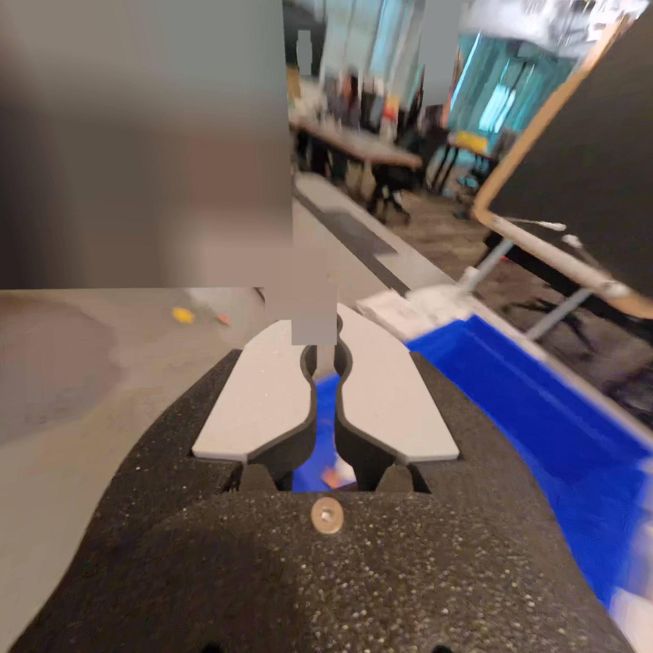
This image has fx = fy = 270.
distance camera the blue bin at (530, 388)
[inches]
approximately 12.6 in
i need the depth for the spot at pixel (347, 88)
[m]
approximately 3.281 m
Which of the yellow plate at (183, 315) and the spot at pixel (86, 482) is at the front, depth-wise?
the spot at pixel (86, 482)
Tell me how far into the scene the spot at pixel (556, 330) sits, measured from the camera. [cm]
approximately 217.3 cm
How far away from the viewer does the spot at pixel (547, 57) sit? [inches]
approximately 178.5 in
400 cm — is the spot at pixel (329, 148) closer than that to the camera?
yes
